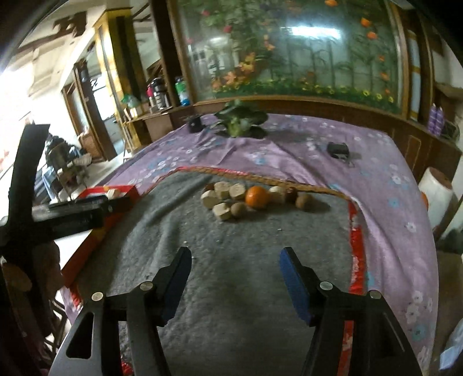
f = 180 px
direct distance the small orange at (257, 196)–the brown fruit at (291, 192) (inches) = 2
